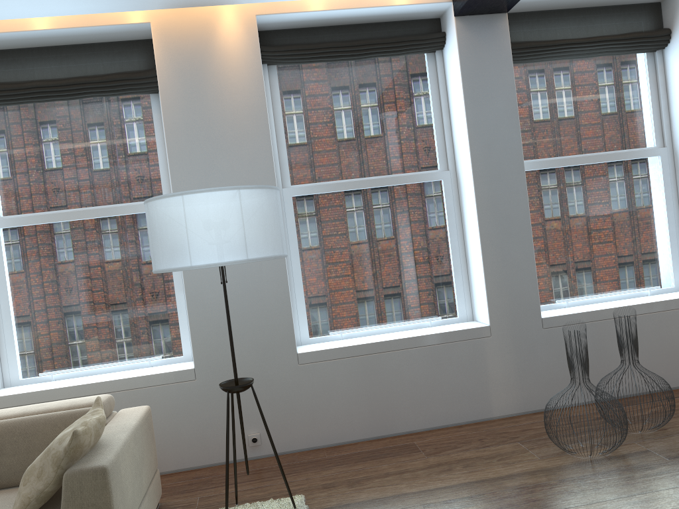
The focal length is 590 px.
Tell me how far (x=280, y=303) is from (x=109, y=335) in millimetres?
1276

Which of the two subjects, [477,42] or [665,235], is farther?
[665,235]

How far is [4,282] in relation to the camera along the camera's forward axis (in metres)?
4.10

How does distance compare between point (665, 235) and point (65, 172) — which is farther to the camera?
point (665, 235)

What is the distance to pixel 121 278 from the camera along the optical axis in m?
4.21

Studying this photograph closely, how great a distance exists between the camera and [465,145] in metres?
4.27

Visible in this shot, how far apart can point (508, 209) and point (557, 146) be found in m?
0.86

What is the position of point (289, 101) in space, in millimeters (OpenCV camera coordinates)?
(-374, -1143, 4397)

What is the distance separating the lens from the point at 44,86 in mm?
4018

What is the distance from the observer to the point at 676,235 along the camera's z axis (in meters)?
4.77

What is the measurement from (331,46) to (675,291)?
3.36 m

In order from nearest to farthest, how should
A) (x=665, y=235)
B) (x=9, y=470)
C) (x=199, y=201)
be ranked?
(x=199, y=201) → (x=9, y=470) → (x=665, y=235)

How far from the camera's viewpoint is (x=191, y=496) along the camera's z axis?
3.51 meters

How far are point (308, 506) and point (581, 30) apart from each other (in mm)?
3989

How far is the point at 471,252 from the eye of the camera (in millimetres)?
4410

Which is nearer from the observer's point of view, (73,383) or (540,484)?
(540,484)

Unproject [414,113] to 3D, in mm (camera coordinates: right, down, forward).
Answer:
(579, -1084, 4524)

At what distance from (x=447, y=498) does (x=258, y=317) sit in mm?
1688

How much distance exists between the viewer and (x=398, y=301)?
14.7ft

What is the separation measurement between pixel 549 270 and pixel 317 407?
2.11 m

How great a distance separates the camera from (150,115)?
14.0ft

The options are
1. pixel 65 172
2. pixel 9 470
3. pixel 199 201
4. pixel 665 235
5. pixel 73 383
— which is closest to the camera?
pixel 199 201

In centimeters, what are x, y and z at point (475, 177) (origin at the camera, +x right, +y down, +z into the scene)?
(97, -55, 420)
